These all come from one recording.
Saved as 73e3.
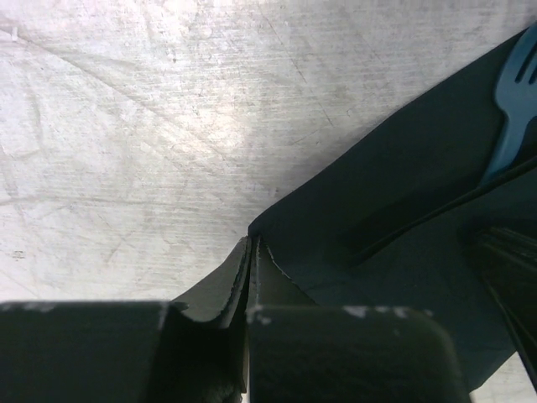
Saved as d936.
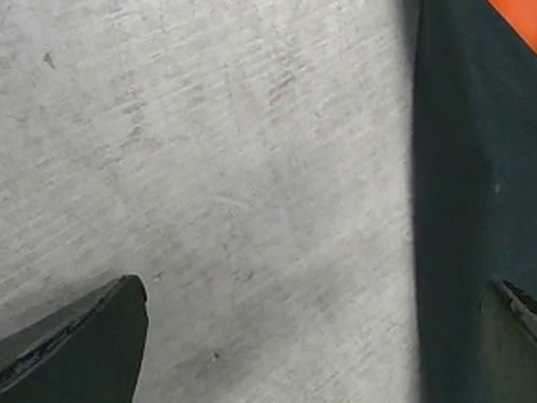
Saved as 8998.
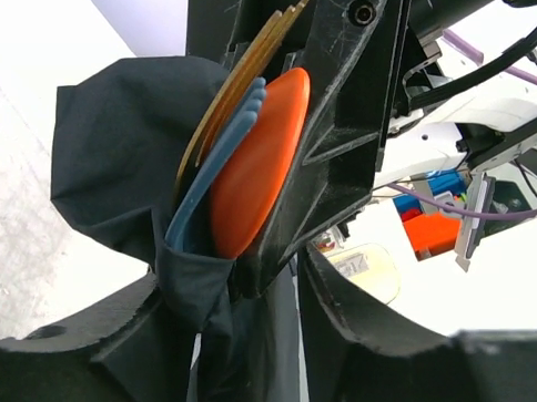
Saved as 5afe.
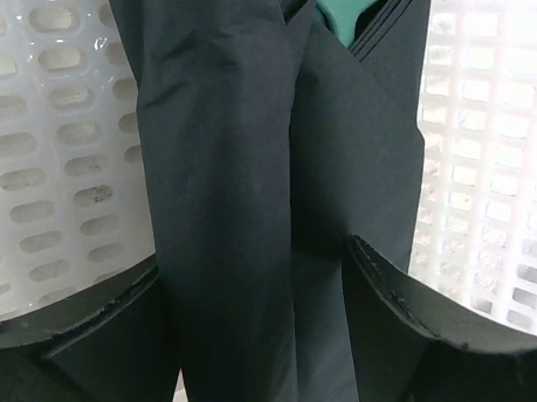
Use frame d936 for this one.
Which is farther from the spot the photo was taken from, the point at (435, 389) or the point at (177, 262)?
The point at (435, 389), I'd say.
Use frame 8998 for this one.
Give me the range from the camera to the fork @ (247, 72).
98 mm or so.
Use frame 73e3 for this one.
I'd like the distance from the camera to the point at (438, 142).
134 mm from the camera.
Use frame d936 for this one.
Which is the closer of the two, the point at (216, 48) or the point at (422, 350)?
The point at (216, 48), by the look of it.
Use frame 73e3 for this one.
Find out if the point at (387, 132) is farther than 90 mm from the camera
yep
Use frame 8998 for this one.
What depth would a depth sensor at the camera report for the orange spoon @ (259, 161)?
Approximately 93 mm.
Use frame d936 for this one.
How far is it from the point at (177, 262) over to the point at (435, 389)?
My estimate is 90 mm.
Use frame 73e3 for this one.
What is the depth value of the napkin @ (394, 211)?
It's about 149 mm away.
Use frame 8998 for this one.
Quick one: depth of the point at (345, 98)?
About 141 mm from the camera.
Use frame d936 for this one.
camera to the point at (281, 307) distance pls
I'd estimate 180 mm.
